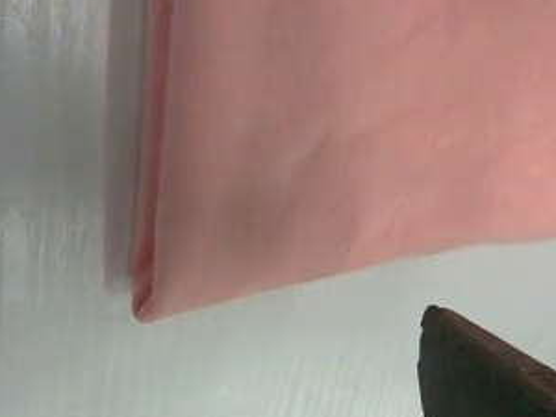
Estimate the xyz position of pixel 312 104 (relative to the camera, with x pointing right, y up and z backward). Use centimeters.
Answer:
(0.7, 2.1, -16.5)

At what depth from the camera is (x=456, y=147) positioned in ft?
0.63

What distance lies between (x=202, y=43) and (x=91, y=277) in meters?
0.06

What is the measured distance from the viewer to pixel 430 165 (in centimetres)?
19.1

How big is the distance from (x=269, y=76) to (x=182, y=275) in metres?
0.04

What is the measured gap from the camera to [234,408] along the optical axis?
0.21 metres

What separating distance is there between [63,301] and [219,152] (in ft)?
0.15

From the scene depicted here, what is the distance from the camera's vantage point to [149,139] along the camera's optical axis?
0.16 m

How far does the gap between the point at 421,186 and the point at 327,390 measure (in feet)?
0.23

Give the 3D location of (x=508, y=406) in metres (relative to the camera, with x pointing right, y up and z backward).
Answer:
(0.030, -0.026, -0.108)

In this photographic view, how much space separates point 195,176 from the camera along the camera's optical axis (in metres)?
0.16

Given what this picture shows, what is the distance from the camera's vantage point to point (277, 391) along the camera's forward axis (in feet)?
0.71

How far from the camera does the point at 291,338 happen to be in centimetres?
21.2

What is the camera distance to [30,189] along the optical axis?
150 millimetres

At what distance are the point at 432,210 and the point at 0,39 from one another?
10.9 cm

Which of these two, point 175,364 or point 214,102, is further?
point 175,364

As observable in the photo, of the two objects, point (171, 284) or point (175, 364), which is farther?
point (175, 364)

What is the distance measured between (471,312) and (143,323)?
0.12m

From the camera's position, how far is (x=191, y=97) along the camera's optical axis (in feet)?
0.49

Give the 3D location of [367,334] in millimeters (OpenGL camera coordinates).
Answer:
(25, -36, -231)

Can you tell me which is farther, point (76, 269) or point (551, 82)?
point (551, 82)
